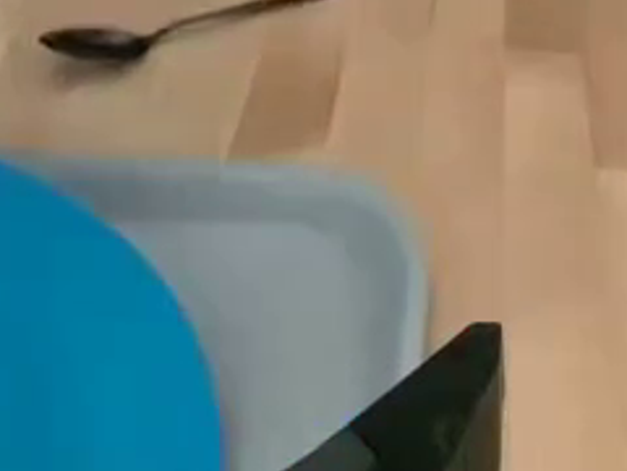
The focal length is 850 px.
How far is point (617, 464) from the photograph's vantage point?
12.46 inches

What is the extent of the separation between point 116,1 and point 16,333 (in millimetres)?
281

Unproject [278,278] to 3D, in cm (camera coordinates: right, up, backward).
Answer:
(-1.4, -1.9, -39.8)

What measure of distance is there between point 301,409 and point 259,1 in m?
0.30

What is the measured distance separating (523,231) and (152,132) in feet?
0.67

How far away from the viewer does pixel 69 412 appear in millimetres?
345

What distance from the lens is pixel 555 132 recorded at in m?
0.45

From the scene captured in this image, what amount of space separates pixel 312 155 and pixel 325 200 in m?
0.06

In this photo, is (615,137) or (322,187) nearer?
(322,187)

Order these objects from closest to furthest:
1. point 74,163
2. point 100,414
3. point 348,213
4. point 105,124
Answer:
point 100,414 < point 348,213 < point 74,163 < point 105,124

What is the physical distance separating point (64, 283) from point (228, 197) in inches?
3.68

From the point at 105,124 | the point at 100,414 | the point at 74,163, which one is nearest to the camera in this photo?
the point at 100,414

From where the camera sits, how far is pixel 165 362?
0.34 metres

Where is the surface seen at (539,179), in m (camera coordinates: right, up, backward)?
(0.117, 0.029, -0.428)

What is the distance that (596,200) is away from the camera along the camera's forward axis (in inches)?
16.33

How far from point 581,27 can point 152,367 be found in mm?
343

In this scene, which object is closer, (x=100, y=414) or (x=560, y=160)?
(x=100, y=414)

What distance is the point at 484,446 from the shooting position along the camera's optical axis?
0.290ft

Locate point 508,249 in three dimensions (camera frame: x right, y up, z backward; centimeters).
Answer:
(9.3, -0.7, -39.7)

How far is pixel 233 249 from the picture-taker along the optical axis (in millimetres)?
412

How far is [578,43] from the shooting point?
0.51m

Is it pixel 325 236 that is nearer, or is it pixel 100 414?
pixel 100 414

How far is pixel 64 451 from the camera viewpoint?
13.39 inches
